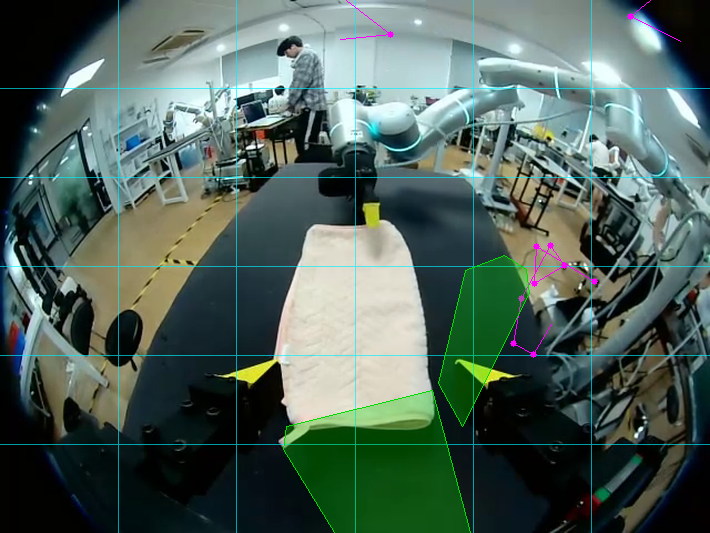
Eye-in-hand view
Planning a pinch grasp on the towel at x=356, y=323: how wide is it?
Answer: ~8.0 inches
